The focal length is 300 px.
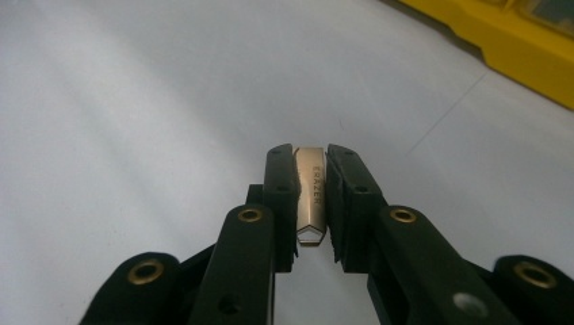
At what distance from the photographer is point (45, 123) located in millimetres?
166

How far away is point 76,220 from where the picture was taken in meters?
0.138

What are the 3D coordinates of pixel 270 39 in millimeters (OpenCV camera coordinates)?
(-11, -80, 192)

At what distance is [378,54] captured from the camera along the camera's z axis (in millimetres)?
181

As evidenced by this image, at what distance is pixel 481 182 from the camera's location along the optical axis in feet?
0.455

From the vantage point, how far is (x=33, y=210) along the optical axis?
0.461 ft

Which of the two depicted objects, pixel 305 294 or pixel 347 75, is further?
pixel 347 75

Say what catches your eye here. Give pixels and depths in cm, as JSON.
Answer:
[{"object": "small pale eraser", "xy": [312, 197], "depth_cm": 9.2}]

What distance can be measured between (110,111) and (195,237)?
9.5 centimetres

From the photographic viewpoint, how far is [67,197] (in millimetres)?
143

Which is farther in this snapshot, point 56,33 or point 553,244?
point 56,33

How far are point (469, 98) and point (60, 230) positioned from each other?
21.9 cm

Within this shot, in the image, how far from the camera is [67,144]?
159 millimetres

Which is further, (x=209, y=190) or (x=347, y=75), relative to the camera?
(x=347, y=75)

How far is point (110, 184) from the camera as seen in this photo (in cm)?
14.6

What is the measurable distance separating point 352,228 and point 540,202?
115mm

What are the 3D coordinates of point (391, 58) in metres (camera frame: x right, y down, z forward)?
(0.064, -0.063, 0.179)

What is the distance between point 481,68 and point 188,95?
0.566 feet
